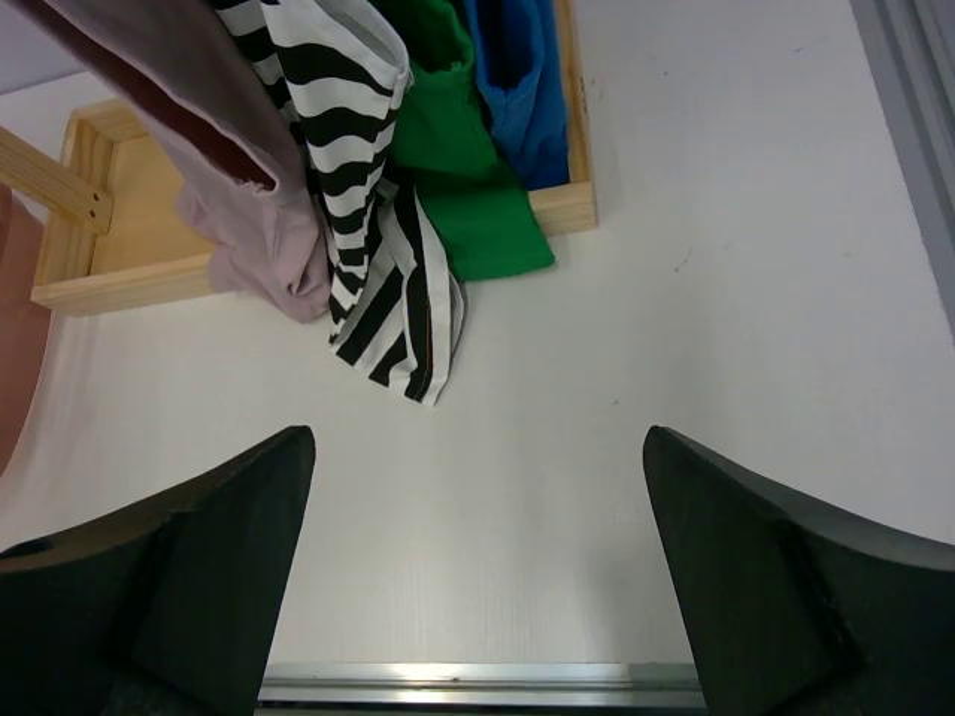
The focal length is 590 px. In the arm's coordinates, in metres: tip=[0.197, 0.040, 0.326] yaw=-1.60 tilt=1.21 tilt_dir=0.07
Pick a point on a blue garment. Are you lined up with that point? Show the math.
Blue garment: pixel (512, 30)
Spot straight below the gripper: (595, 518)
Gap right in the image ≈ -0.004 m
Gap up in the image ≈ 0.227 m
Image right, in the arm's axes = (cos(yaw), sin(yaw)) = (cos(-1.60), sin(-1.60)) = (-0.029, -1.000)
Image up, in the arm's axes = (-sin(yaw), cos(yaw)) = (1.000, -0.029)
Move = gap right × image right + gap up × image up = -0.004 × (-0.029, -1.000) + 0.227 × (1.000, -0.029) = (0.227, -0.003) m
New position = tip + move = (0.197, 0.040) + (0.227, -0.003) = (0.424, 0.037) m
Length of the move = √(0.227² + (-0.003)²) = 0.227 m
Lined up (within 0.02 m)? 0.227 ≥ 0.02, so no
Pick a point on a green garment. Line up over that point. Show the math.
Green garment: pixel (475, 202)
Spot straight below the gripper: (595, 518)
Gap right in the image ≈ -0.073 m
Gap up in the image ≈ 0.248 m
Image right, in the arm's axes = (cos(yaw), sin(yaw)) = (cos(-1.60), sin(-1.60)) = (-0.029, -1.000)
Image up, in the arm's axes = (-sin(yaw), cos(yaw)) = (1.000, -0.029)
Move = gap right × image right + gap up × image up = -0.073 × (-0.029, -1.000) + 0.248 × (1.000, -0.029) = (0.250, 0.066) m
New position = tip + move = (0.197, 0.040) + (0.250, 0.066) = (0.447, 0.106) m
Length of the move = √(0.250² + 0.066²) = 0.259 m
Already lined up (within 0.02 m)? 0.259 ≥ 0.02, so no
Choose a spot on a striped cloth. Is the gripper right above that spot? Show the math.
Striped cloth: pixel (330, 60)
Spot straight below the gripper: (595, 518)
Gap right in the image ≈ -0.087 m
Gap up in the image ≈ 0.200 m
Image right, in the arm's axes = (cos(yaw), sin(yaw)) = (cos(-1.60), sin(-1.60)) = (-0.029, -1.000)
Image up, in the arm's axes = (-sin(yaw), cos(yaw)) = (1.000, -0.029)
Move = gap right × image right + gap up × image up = -0.087 × (-0.029, -1.000) + 0.200 × (1.000, -0.029) = (0.203, 0.081) m
New position = tip + move = (0.197, 0.040) + (0.203, 0.081) = (0.400, 0.121) m
Length of the move = √(0.203² + 0.081²) = 0.219 m
Lined up (within 0.02 m)? 0.219 ≥ 0.02, so no
